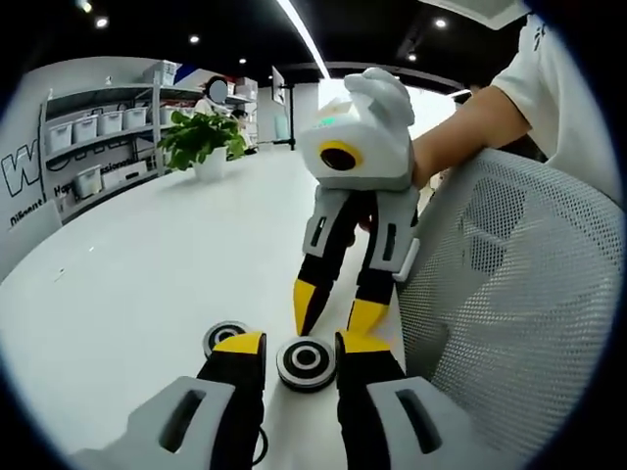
Is the surface at 390,123 nearer the camera than the surface at 140,207, or is it the reverse?
The surface at 390,123.

Is the surface at 316,339 nearer than 6 cm to the camera or not? (Y/N)
N.

Could you check which is nearer to the camera, the surface at 264,200 or the surface at 174,135?
The surface at 264,200.

How much more distant than the surface at 157,215 is the surface at 244,77?
About 294.6 cm.

Work out how far the surface at 264,200 is from the surface at 157,215.
About 28.8 cm.

